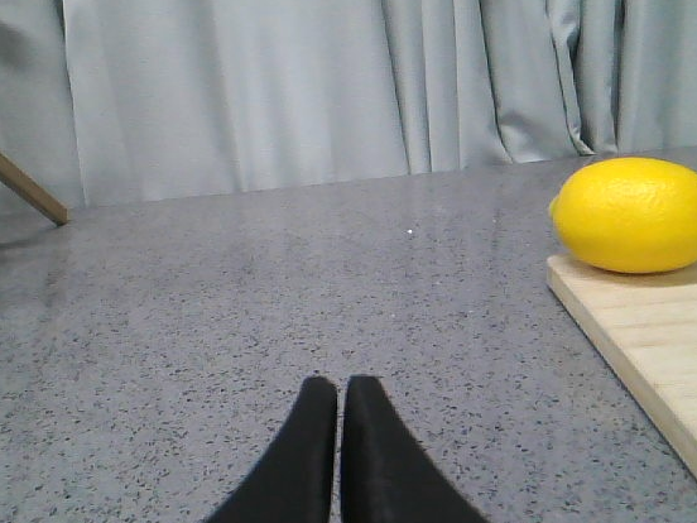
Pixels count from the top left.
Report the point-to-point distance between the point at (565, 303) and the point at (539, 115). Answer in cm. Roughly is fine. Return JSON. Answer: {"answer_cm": 37}
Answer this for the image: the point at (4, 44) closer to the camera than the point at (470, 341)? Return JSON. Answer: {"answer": false}
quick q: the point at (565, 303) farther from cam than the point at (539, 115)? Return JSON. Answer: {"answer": false}
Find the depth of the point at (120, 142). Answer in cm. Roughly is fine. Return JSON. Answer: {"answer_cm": 69}
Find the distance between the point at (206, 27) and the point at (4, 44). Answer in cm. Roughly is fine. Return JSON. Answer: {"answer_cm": 21}
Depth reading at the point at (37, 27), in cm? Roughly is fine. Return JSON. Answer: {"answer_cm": 65}
